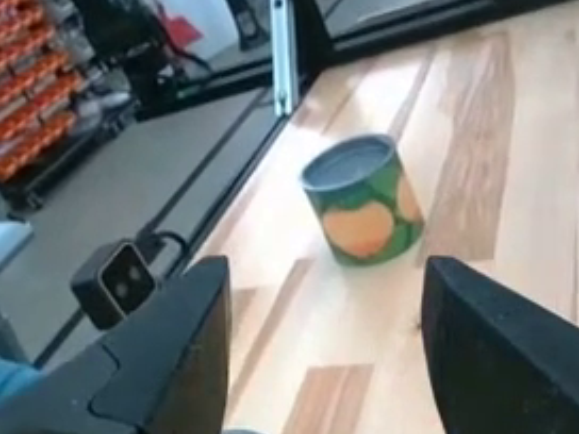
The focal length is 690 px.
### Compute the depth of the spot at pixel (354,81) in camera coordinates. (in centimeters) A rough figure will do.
74 cm

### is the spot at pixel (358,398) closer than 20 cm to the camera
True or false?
False

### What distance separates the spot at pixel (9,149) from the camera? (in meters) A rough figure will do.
3.69 m

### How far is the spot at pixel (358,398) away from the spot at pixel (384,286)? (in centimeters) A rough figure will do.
9 cm

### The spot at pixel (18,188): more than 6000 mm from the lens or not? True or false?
False

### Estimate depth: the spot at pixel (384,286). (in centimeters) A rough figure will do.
41 cm

